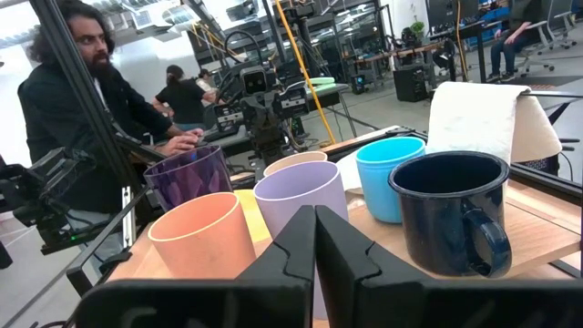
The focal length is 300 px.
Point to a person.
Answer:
(64, 82)

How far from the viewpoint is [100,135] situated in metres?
0.702

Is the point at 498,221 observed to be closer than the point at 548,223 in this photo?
Yes

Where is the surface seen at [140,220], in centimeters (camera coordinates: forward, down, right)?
(76.9, 14.4, -38.6)

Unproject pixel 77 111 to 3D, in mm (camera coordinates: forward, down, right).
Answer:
(784, -144, -564)

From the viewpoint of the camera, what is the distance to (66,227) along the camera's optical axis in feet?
2.621

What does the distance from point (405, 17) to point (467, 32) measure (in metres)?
1.068

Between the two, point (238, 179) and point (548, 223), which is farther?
point (238, 179)

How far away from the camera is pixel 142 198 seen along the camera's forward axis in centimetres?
77.4

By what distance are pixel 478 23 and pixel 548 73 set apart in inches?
50.22

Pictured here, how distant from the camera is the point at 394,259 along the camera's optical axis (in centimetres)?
6.7

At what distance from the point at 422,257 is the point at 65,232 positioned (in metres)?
0.892

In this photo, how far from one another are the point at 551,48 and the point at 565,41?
276mm

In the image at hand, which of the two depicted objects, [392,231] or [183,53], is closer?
[392,231]

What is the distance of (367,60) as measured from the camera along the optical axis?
5.387m

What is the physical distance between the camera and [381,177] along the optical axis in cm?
35.3

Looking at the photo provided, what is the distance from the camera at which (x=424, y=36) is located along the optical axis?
16.361ft

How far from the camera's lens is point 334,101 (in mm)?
1218
